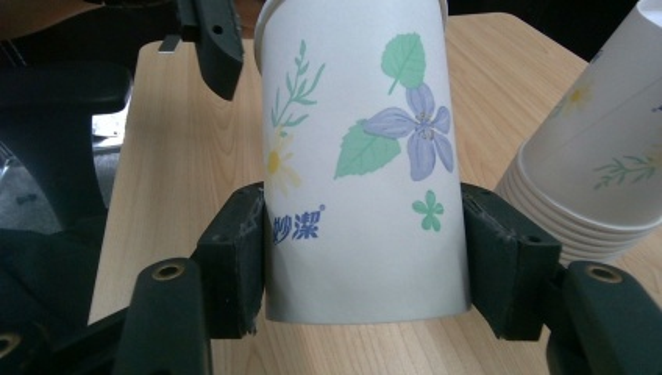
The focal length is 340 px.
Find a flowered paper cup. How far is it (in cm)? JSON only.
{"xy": [366, 257], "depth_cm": 7.5}
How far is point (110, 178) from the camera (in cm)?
106.5
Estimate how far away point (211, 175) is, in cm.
30.7
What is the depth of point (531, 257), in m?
0.069
